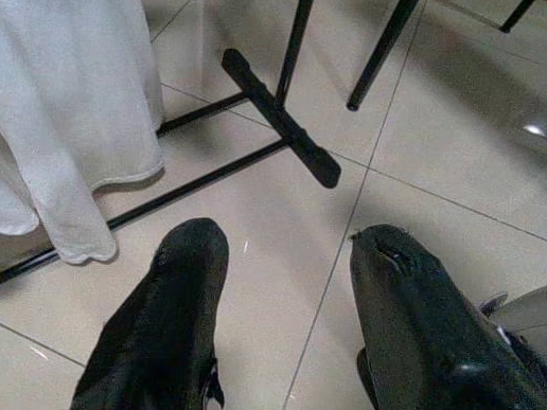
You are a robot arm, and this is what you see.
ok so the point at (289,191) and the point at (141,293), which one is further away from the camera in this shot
That would be the point at (289,191).
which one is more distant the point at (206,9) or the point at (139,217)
It's the point at (206,9).
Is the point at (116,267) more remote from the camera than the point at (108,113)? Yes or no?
Yes
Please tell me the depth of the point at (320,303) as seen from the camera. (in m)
Around 0.722 m.
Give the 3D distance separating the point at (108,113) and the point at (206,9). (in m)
Straight line: 0.609 m.
